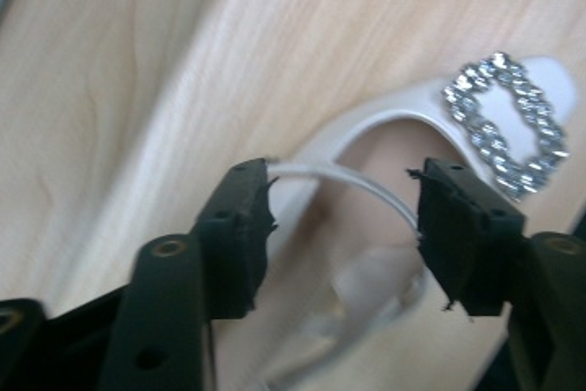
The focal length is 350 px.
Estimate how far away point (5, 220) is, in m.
0.182
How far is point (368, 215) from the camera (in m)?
0.188
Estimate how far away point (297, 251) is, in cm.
18.9
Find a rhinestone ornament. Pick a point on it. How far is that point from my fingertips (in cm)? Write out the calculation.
Where the fingertips would meet: at (338, 180), depth ~ 10.8 cm
Rhinestone ornament: at (520, 176), depth ~ 18.8 cm
Ahead = object depth - fingertip depth = 18.8 - 10.8 = 8.0 cm
Right of the fingertips ~ 10.1 cm
Down from the fingertips ~ -0.6 cm
Distance = sqrt(ahead**2 + right**2 + down**2) = sqrt(8.0**2 + 10.1**2 + (-0.6)**2) = 12.9 cm
